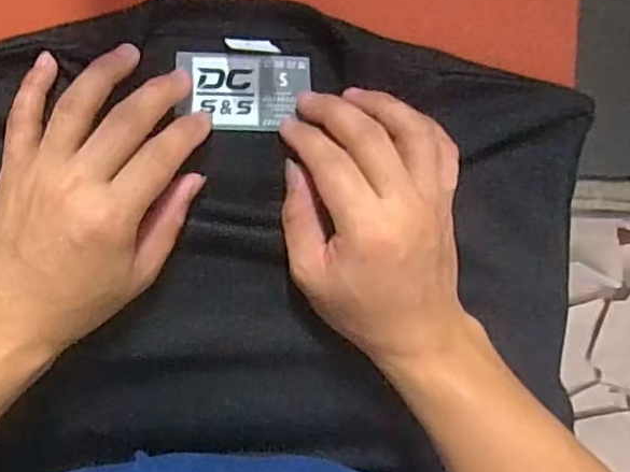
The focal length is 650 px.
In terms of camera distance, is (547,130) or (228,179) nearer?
(228,179)

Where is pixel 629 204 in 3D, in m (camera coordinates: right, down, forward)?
(0.243, -0.026, 0.542)

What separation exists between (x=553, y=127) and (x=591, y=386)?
128.1cm

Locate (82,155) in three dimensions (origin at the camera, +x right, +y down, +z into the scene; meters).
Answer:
(-0.111, -0.039, 0.295)

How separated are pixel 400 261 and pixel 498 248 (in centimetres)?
11.0

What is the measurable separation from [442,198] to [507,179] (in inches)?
2.91

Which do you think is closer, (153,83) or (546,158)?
(153,83)

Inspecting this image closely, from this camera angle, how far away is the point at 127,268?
12.10 inches

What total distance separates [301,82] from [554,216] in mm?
176

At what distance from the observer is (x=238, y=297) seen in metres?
0.378

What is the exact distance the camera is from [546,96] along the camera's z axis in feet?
1.304

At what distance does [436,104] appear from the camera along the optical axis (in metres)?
0.387

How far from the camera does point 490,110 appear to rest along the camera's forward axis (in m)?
0.396

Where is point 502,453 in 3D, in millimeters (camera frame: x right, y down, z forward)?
(88, 104, 329)

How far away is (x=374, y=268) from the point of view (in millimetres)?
324

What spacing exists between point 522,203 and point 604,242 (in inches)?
45.12

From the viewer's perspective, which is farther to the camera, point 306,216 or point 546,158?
point 546,158

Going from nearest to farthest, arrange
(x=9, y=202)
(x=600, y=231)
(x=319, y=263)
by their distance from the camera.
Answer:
(x=9, y=202) → (x=319, y=263) → (x=600, y=231)

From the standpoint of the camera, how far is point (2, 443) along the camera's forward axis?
0.321 m

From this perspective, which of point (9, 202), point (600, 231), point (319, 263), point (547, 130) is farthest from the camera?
point (600, 231)

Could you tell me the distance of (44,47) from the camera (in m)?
0.324

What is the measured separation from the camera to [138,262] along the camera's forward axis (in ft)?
1.053

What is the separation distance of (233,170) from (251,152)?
15 mm
